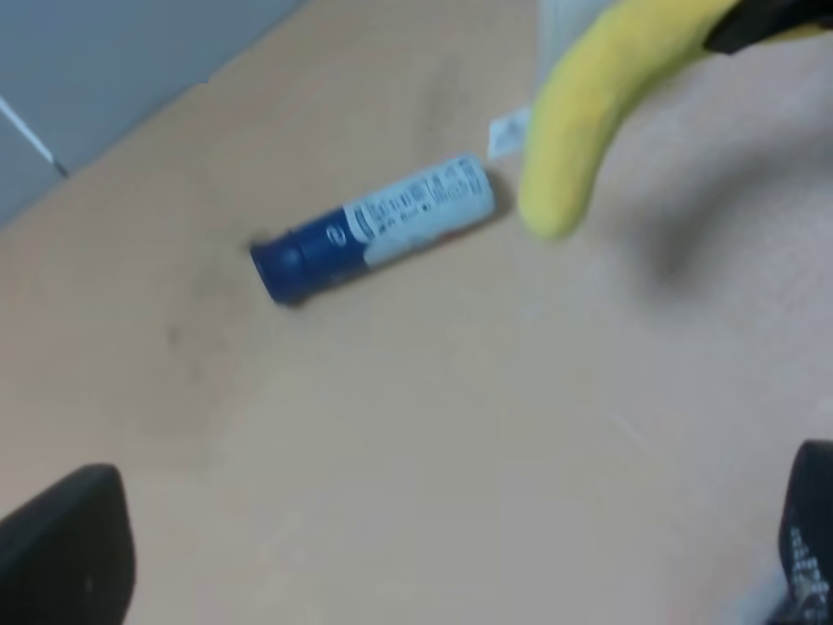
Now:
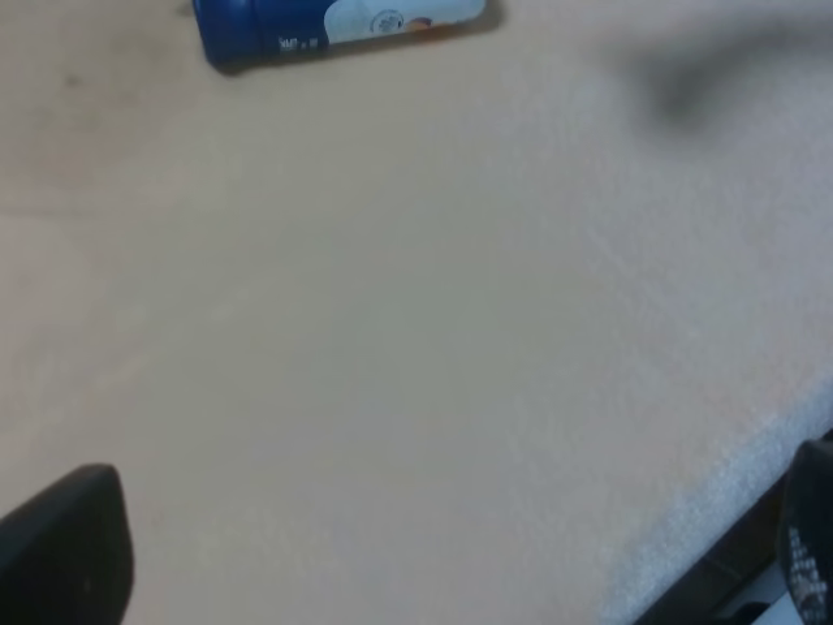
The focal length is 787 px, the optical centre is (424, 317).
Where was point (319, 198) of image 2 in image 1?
[383, 414]
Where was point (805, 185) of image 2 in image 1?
[789, 331]
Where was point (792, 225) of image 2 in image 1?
[779, 375]
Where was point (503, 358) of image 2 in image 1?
[547, 543]
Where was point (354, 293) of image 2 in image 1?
[423, 501]
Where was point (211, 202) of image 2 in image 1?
[301, 432]
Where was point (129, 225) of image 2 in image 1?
[243, 465]
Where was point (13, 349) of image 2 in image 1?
[181, 589]
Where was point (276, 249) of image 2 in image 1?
[357, 469]
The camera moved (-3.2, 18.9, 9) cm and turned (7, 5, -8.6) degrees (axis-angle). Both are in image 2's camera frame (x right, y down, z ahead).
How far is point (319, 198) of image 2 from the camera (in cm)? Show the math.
In image 1: (383, 414)
Lens distortion: small
Without the rotation = (383, 414) rotated by (-7, -5, 8.6) degrees = (290, 502)
Disparity in y = 502 − 198 = 304 px
Pixels from centre = 502 − 317 = 185 px
Depth = (focal length × move down − pixels from centre × move ahead) / disparity = (787 × 18.9 − 185 × 9) / 304 = (14874.3 − 1665) / 304 = 13209.3 / 304 = 43.5 cm
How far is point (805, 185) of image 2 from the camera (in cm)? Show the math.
In image 1: (789, 331)
Lens distortion: small
Without the rotation = (789, 331) rotated by (-7, -5, 8.6) degrees = (700, 474)
Disparity in y = 474 − 185 = 289 px
Pixels from centre = 474 − 317 = 157 px
Depth = (focal length × move down − pixels from centre × move ahead) / disparity = (787 × 18.9 − 157 × 9) / 289 = (14874.3 − 1413) / 289 = 13461.3 / 289 = 46.6 cm
